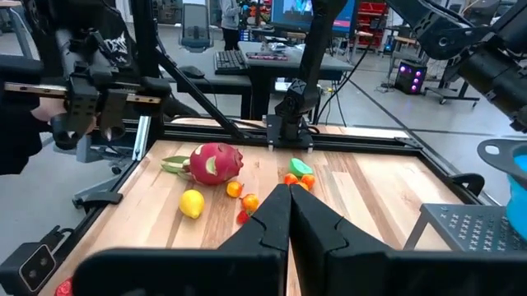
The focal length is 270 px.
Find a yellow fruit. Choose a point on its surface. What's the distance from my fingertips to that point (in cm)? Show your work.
Where the fingertips would meet: at (289, 194), depth ≈ 10.9 cm
Yellow fruit: at (191, 201), depth ≈ 46.2 cm
Ahead = object depth - fingertip depth = 46.2 - 10.9 = 35.3 cm
Right of the fingertips ≈ -13.5 cm
Down from the fingertips ≈ 7.1 cm
Distance = sqrt(ahead^2 + right^2 + down^2) = sqrt(35.3^2 + (-13.5)^2 + 7.1^2) = 38.5 cm
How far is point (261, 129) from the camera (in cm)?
79.2
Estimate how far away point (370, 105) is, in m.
3.988
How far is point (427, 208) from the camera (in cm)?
33.4
